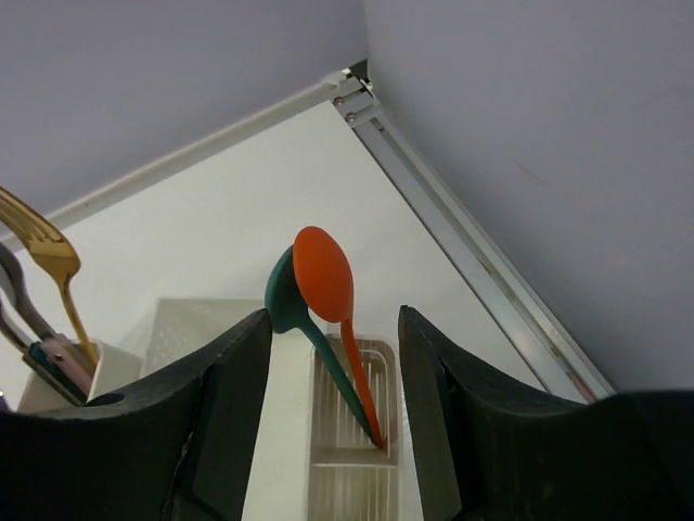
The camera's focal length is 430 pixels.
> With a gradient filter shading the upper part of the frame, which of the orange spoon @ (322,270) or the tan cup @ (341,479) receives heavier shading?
The orange spoon.
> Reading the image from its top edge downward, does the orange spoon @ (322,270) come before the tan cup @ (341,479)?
Yes.
